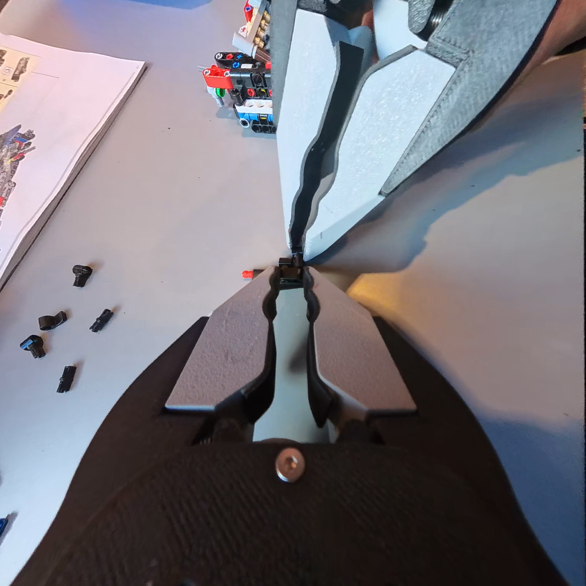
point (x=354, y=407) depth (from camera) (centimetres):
6.5
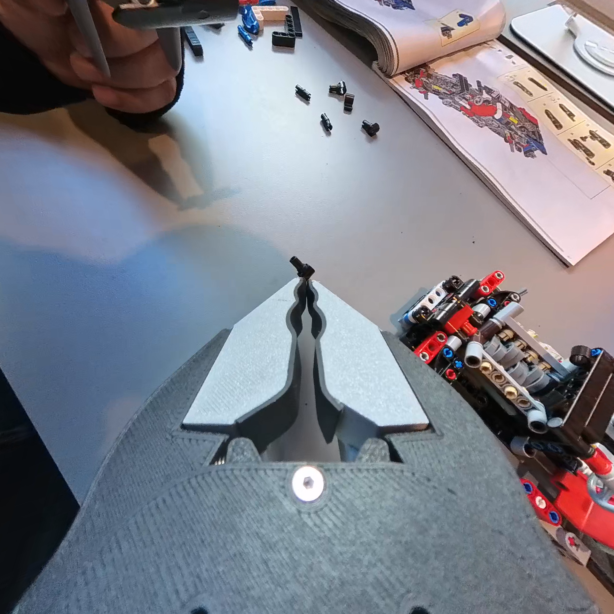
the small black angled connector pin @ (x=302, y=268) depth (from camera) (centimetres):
15.4
